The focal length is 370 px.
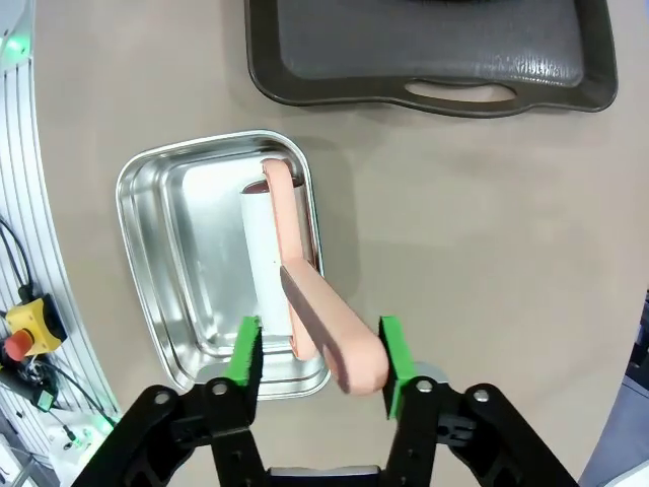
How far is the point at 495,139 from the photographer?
0.252 m

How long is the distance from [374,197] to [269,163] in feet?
0.294

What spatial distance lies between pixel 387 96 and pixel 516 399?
1.025 feet

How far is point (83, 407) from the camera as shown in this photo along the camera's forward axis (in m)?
0.512

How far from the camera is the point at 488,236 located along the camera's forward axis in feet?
0.899

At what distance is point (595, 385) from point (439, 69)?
37.5 centimetres

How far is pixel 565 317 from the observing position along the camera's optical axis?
295mm

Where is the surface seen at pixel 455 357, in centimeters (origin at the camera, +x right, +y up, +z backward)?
(11.6, -9.6, -30.5)

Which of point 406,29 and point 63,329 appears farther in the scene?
point 63,329

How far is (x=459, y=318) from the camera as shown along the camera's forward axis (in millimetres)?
294

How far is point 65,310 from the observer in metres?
0.457

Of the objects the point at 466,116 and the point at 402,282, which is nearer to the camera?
the point at 466,116

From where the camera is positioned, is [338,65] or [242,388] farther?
[338,65]

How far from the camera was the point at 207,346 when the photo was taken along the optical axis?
0.965 feet

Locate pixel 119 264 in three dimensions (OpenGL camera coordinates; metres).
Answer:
(-0.176, -0.012, -0.281)

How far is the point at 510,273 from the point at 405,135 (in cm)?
14.4

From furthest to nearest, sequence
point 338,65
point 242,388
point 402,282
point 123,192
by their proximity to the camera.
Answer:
point 402,282
point 338,65
point 123,192
point 242,388

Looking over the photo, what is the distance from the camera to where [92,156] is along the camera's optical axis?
0.255 meters

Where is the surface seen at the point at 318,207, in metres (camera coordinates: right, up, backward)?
(-0.005, 0.031, -0.269)

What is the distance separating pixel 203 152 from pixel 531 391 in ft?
1.229

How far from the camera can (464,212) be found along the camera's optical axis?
0.269 m

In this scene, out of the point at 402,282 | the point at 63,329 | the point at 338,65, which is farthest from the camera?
the point at 63,329

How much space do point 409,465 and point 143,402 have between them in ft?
0.244
